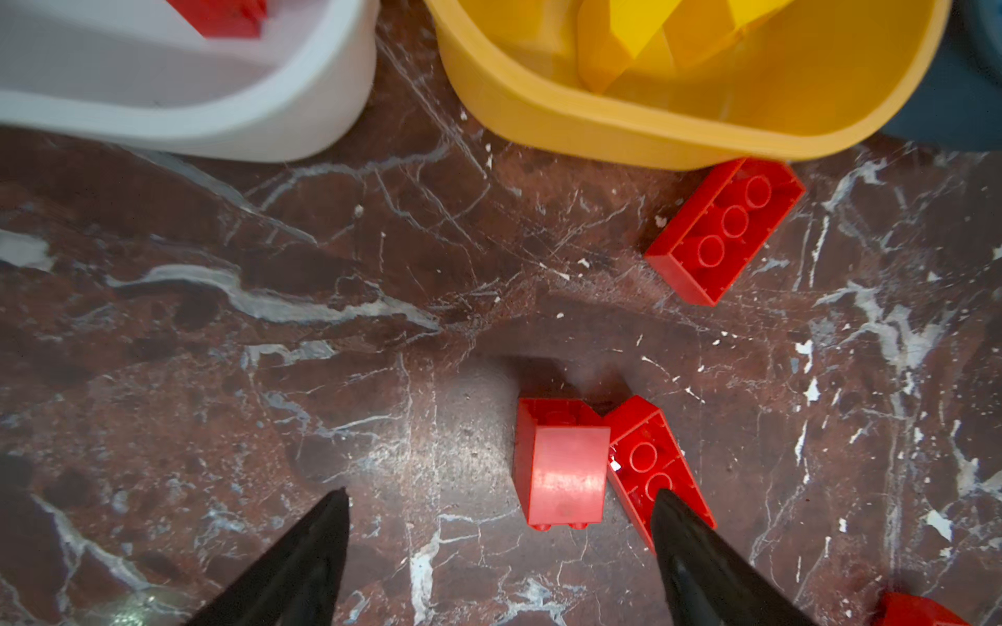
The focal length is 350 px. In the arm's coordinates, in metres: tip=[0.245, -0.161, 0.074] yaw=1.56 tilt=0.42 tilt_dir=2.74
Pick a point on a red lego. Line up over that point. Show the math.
Red lego: at (704, 249)
Spot straight below the gripper: (470, 416)
Offset right in the picture: about 0.102 m
Offset up in the picture: about 0.071 m
Picture right, in the arm's axes = (cos(yaw), sin(yaw)) = (cos(1.56), sin(1.56)) = (0.011, 1.000)
Picture up, in the arm's axes = (-sin(yaw), cos(yaw)) = (-1.000, 0.011)
Move = offset right * picture right + offset up * picture up = 0.102 * (0.011, 1.000) + 0.071 * (-1.000, 0.011) = (-0.070, 0.103) m
Target = tip + move = (0.245, -0.161) + (-0.070, 0.103) = (0.175, -0.058) m
Length of the move = sqrt((-0.070)^2 + 0.103^2) = 0.125 m
Lined up already (within 0.02 m)? 0.125 >= 0.02, so no
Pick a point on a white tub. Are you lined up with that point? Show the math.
White tub: at (109, 70)
Spot straight below the gripper: (470, 416)
Offset right in the picture: about -0.129 m
Offset up in the picture: about 0.130 m
Picture right, in the arm's axes = (cos(yaw), sin(yaw)) = (cos(1.56), sin(1.56)) = (0.011, 1.000)
Picture up, in the arm's axes = (-sin(yaw), cos(yaw)) = (-1.000, 0.011)
Move = offset right * picture right + offset up * picture up = -0.129 * (0.011, 1.000) + 0.130 * (-1.000, 0.011) = (-0.131, -0.128) m
Target = tip + move = (0.245, -0.161) + (-0.131, -0.128) = (0.114, -0.289) m
Length of the move = sqrt((-0.131)^2 + (-0.128)^2) = 0.183 m
Lined up (within 0.02 m)? 0.183 >= 0.02, so no
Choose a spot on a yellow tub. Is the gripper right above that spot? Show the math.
Yellow tub: at (795, 94)
Spot straight below the gripper: (470, 416)
Offset right in the picture: about 0.124 m
Offset up in the picture: about 0.126 m
Picture right, in the arm's axes = (cos(yaw), sin(yaw)) = (cos(1.56), sin(1.56)) = (0.011, 1.000)
Picture up, in the arm's axes = (-sin(yaw), cos(yaw)) = (-1.000, 0.011)
Move = offset right * picture right + offset up * picture up = 0.124 * (0.011, 1.000) + 0.126 * (-1.000, 0.011) = (-0.125, 0.125) m
Target = tip + move = (0.245, -0.161) + (-0.125, 0.125) = (0.120, -0.036) m
Length of the move = sqrt((-0.125)^2 + 0.125^2) = 0.177 m
Lined up (within 0.02 m)? 0.177 >= 0.02, so no
